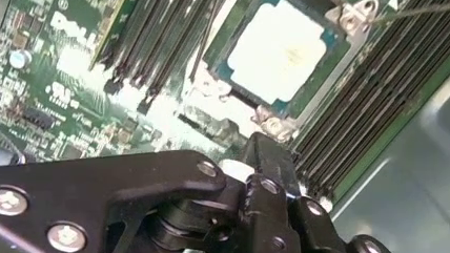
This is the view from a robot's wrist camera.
To fit around the cpu at x=278, y=53, the fingers should spread 45 millimetres.
